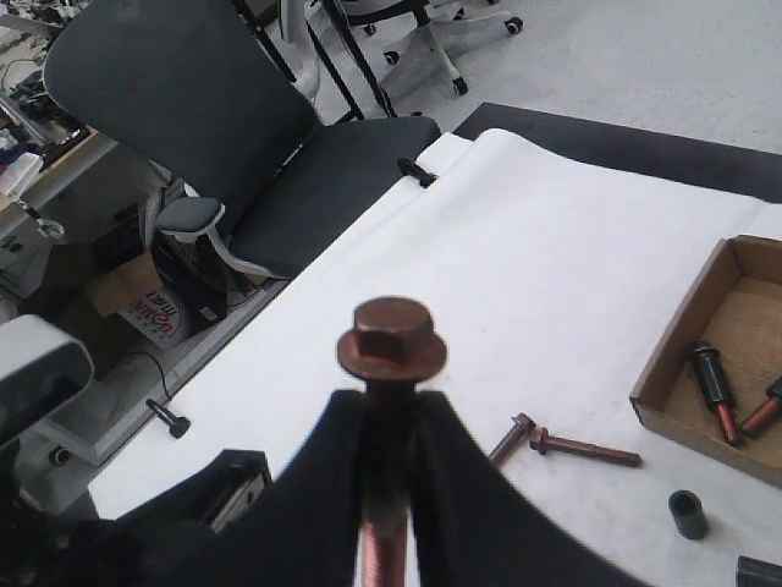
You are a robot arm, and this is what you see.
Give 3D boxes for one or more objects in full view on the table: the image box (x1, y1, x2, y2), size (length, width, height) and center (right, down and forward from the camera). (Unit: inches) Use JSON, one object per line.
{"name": "black plastic part", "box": [668, 490, 709, 541], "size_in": [0.7, 0.7, 1.4], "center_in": [7.0, 5.3, 14.4]}

